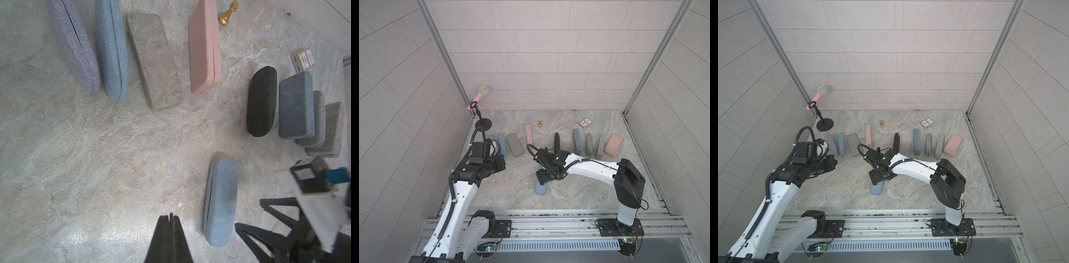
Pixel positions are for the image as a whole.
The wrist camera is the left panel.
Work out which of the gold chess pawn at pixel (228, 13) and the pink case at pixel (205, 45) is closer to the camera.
The pink case
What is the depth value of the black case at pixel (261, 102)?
33.9cm
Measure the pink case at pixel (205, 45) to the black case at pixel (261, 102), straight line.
18.3cm
